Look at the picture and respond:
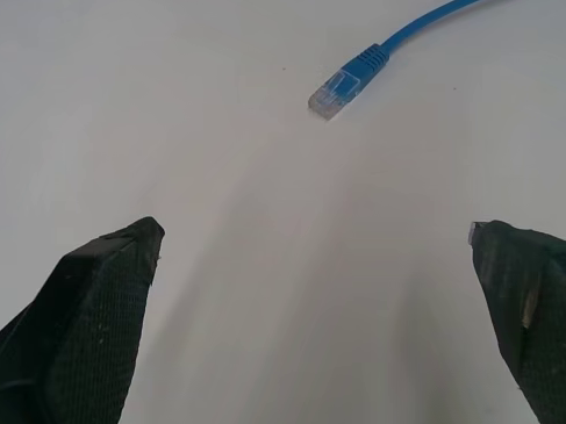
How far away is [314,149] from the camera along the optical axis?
17.8 cm

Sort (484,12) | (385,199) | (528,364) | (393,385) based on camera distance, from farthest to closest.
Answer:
(484,12) > (385,199) > (393,385) > (528,364)

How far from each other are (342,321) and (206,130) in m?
0.095

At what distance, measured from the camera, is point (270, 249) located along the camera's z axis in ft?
0.525

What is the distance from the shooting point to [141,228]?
97 mm

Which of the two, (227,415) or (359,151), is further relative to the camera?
(359,151)

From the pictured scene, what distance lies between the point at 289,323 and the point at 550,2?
179 millimetres

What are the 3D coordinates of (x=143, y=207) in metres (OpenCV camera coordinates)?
(-0.053, -0.002, 0.173)

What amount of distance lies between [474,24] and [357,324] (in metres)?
0.143

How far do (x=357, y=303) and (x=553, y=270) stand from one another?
79mm

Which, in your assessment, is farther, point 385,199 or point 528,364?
point 385,199

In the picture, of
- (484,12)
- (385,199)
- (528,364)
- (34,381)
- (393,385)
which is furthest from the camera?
(484,12)

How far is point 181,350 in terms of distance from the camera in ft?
0.472

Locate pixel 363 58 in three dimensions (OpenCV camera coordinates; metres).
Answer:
(0.034, -0.065, 0.190)

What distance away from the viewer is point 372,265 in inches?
5.96

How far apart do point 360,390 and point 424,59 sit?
136mm

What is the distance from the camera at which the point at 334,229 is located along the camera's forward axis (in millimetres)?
160

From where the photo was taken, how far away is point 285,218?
165 millimetres

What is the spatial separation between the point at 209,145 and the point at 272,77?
43 millimetres

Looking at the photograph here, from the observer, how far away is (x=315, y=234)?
161 millimetres

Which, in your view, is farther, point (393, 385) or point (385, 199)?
point (385, 199)

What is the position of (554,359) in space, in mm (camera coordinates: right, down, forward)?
(42, 23, 72)

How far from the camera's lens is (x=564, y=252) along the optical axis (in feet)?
0.246
